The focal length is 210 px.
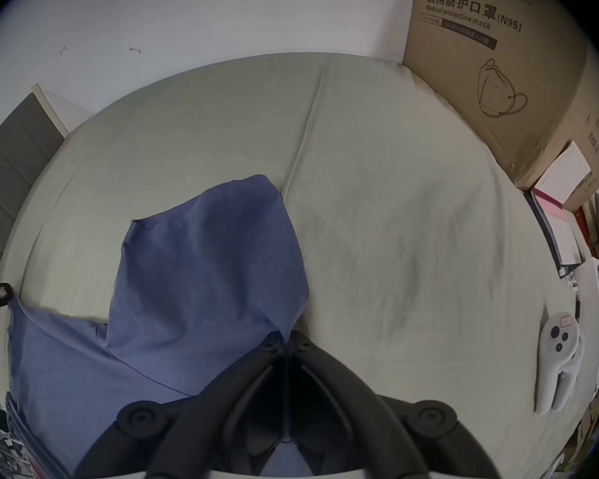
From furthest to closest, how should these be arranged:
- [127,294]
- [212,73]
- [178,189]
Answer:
[212,73] → [178,189] → [127,294]

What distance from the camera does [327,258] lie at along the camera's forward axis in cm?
16.0

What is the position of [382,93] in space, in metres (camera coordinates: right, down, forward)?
(0.164, -0.284, 0.319)

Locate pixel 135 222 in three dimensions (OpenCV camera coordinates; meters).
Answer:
(-0.173, -0.021, 0.174)

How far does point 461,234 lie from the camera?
0.563 feet

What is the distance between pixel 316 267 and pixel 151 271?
14.3cm

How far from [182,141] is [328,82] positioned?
0.964 ft

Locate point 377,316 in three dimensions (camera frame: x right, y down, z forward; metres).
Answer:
(0.058, 0.056, 0.139)

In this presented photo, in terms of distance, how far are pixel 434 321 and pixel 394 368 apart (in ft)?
0.162

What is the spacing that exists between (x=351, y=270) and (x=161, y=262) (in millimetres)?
161

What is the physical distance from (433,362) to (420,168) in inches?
8.02

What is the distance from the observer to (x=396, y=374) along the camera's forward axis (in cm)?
11.8

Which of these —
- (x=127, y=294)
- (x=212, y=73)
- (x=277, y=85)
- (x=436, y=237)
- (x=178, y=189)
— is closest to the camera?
(x=127, y=294)

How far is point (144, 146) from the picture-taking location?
25.1 cm

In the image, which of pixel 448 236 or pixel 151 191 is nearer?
pixel 448 236

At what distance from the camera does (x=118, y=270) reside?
14.9cm

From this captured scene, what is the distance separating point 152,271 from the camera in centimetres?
14.9

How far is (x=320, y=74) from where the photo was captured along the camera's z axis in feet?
1.179

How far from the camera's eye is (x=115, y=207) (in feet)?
0.634

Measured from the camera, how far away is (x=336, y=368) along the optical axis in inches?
2.73

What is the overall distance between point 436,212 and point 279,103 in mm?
270

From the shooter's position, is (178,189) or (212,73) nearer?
(178,189)

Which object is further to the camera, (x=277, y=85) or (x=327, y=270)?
(x=277, y=85)
